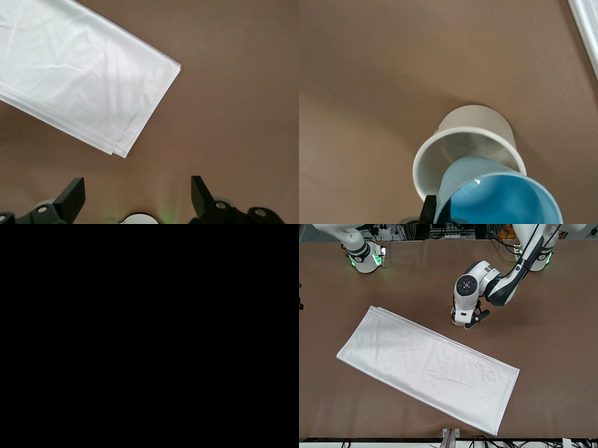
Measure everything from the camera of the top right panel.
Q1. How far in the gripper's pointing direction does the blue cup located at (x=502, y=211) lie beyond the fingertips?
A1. 3.1cm

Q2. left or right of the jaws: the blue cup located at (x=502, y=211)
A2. right

